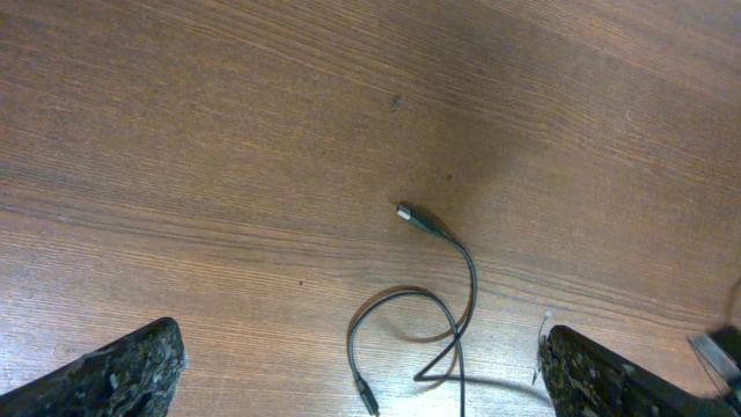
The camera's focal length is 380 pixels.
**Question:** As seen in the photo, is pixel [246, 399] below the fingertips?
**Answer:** yes

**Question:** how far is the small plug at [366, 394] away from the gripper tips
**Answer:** around 29.5cm

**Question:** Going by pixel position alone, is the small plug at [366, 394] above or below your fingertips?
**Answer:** below

